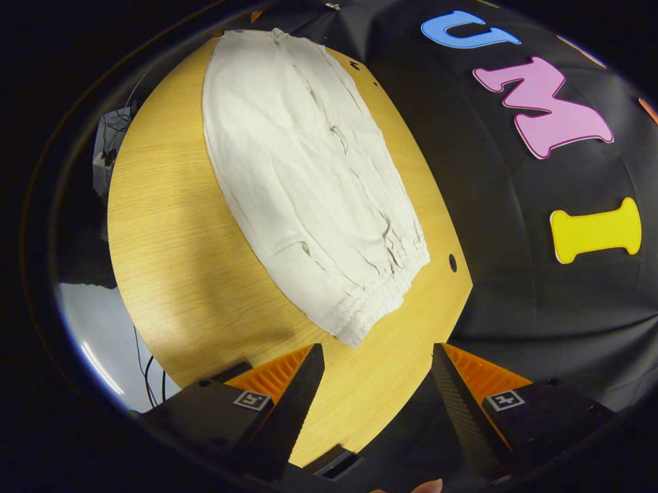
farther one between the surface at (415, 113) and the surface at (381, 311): surface at (415, 113)
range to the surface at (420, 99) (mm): 572
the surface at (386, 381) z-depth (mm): 235
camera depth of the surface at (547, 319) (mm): 433
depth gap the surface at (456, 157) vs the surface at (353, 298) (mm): 312
